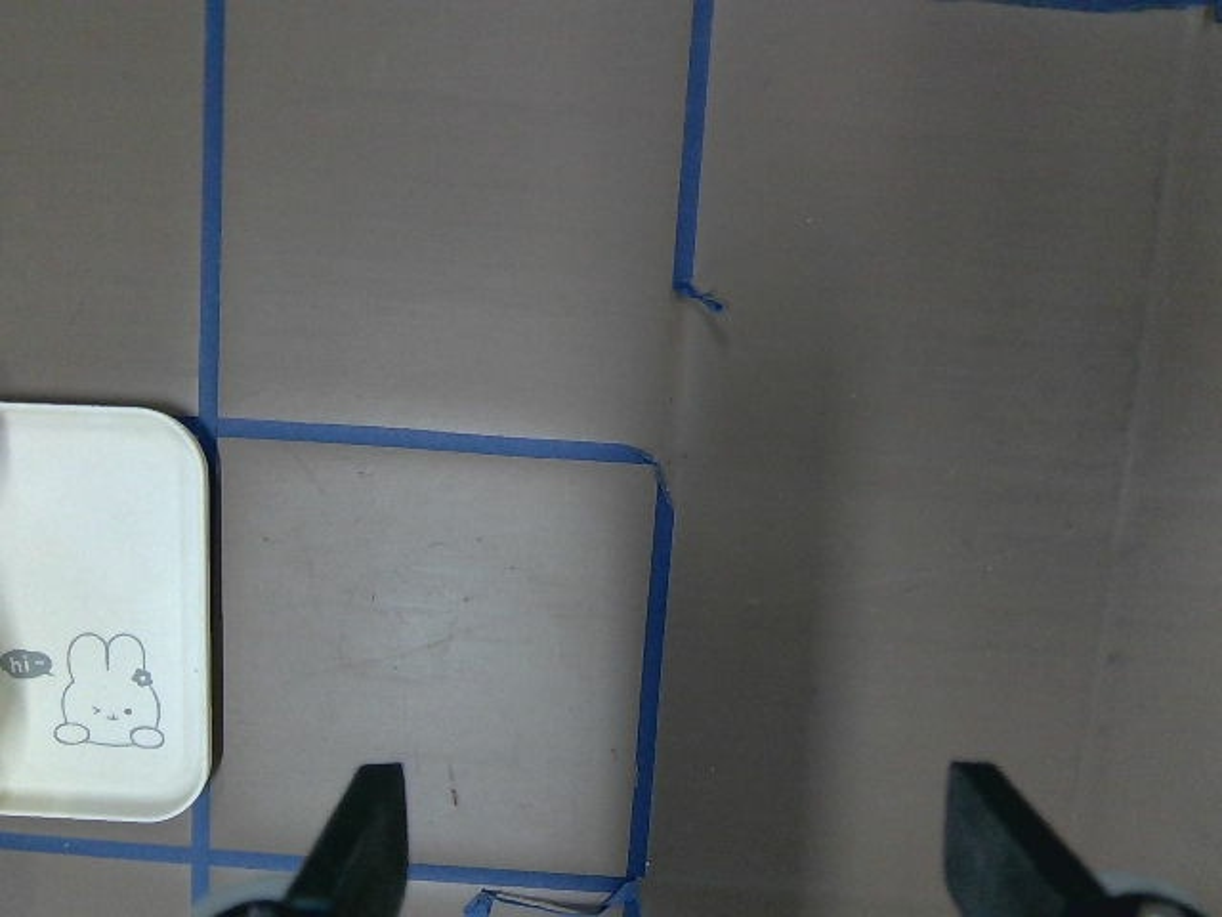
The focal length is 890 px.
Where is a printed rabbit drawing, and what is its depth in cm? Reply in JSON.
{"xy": [111, 707], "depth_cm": 47.9}
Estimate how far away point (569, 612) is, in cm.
47.4
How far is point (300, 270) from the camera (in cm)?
45.3
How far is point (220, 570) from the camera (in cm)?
47.1
